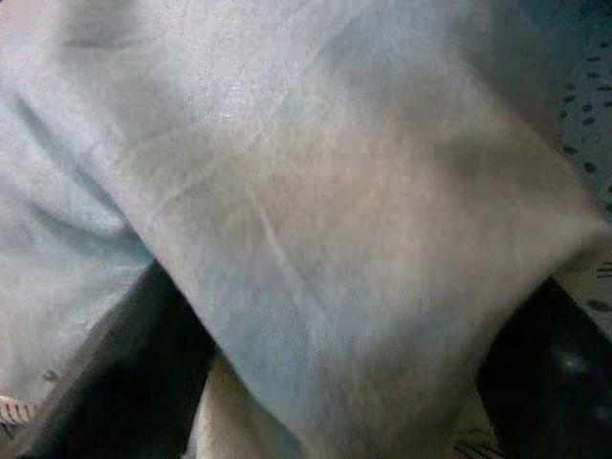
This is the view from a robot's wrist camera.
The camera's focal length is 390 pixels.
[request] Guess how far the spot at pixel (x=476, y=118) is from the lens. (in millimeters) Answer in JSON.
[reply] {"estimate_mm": 72}
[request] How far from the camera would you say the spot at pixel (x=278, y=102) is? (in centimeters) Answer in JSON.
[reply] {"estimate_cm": 7.4}
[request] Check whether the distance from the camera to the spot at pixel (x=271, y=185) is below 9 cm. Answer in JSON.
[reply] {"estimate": true}
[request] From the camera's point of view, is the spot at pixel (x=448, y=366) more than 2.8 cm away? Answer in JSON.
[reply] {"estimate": true}
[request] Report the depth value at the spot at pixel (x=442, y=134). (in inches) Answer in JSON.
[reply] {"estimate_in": 2.7}
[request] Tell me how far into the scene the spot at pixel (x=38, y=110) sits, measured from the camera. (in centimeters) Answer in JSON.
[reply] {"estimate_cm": 8.0}
